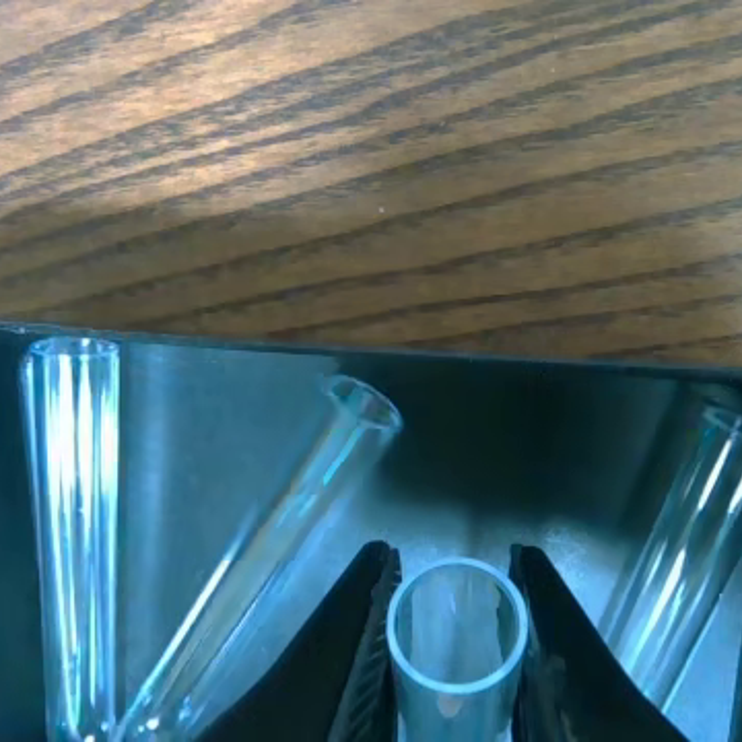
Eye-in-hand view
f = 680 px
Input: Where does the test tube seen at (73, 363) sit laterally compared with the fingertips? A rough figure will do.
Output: It's 9 cm left.
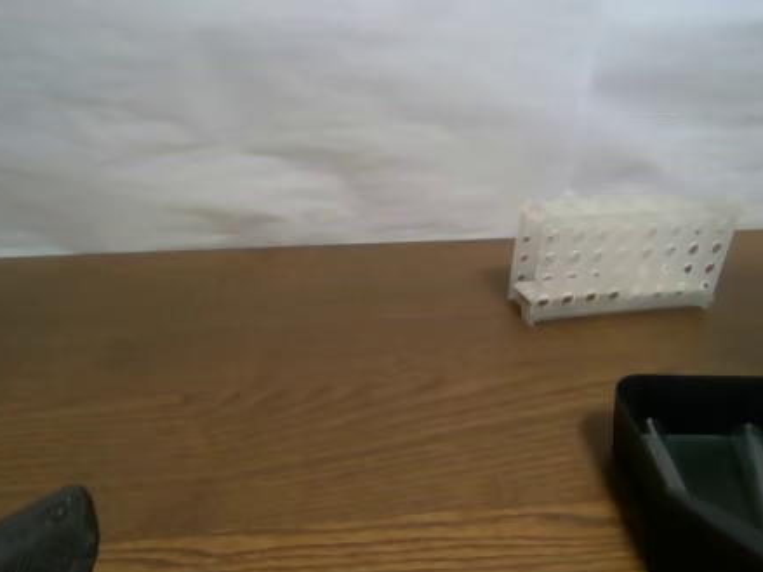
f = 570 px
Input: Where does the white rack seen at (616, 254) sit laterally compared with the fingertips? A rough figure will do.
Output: It's 18 cm right.
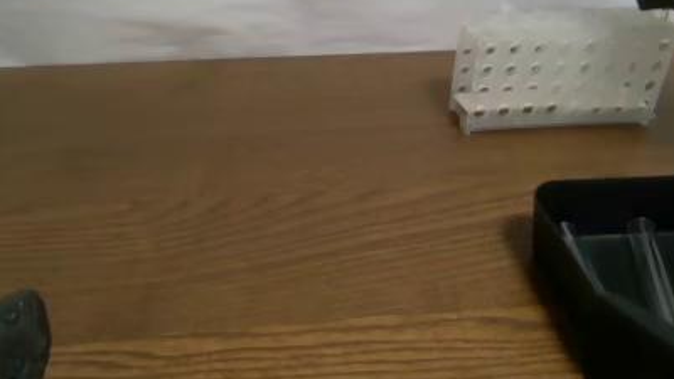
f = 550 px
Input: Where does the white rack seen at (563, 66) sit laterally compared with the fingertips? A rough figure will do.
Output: It's 19 cm right.
